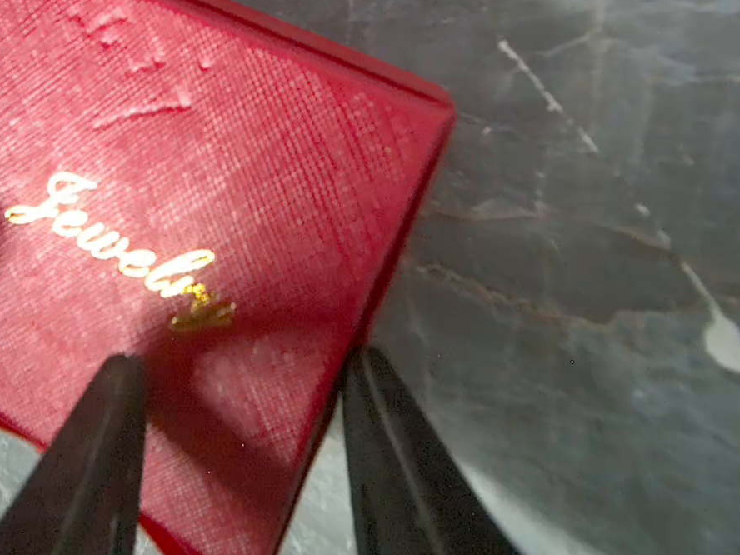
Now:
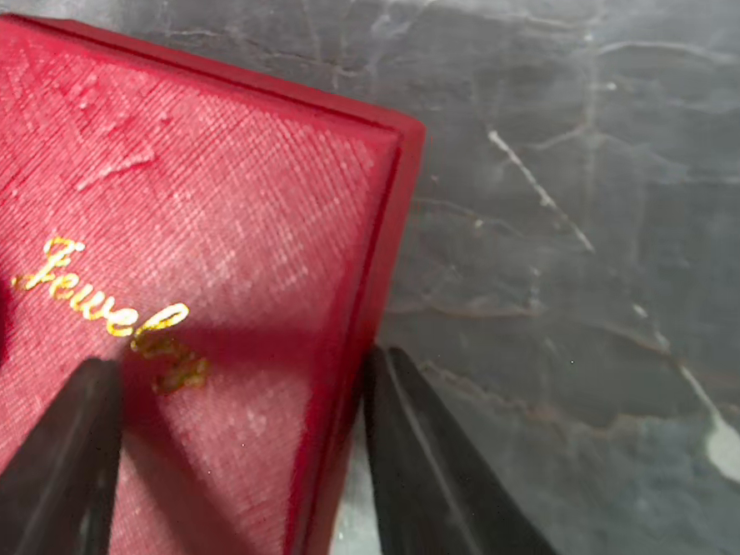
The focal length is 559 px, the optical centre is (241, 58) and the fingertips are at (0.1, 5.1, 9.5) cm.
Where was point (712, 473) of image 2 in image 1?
[709, 364]
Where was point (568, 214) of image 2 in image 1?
[575, 118]
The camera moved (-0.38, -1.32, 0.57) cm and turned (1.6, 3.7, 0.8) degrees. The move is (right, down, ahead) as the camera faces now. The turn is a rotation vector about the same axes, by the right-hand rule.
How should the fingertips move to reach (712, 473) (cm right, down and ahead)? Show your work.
In image 1: (709, 364)
Lens distortion: small
With the camera's turn undone = (709, 364) rotated by (-1.6, -3.7, -0.8) degrees = (661, 362)
Shift in y = 362 - 473 = -111 px
Pixels from centre = 362 - 58 = 304 px
Depth = (focal length · move down - pixels from centre · move ahead) / shift = (559 · (-1.32) - 304 · 0.57) / (-111) = (-737.88 - 173.28) / (-111) = -911.16 / (-111) = 8.2 cm
Right of the camera ≈ 7.0 cm
Down from the camera ≈ 5.7 cm
From the fingertips = (right, down, depth) - fingertips = (7.0, 5.7, 8.2) - (0.1, 5.1, 9.5) = (6.9, 0.6, -1.3) cm
Between the fingers? no
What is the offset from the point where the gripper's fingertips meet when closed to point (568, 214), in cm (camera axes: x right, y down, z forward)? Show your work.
In image 1: (575, 118)
Lens distortion: small, but non-square pixels can throw off triangulation
Depth ≈ 9.7 cm
Right of the camera ≈ 5.7 cm
Down from the camera ≈ 2.5 cm
From the fingertips = (right, down, depth) - fingertips = (5.7, 2.5, 9.7) - (0.1, 5.1, 9.5) = (5.6, -2.6, 0.2) cm
Between the fingers? no
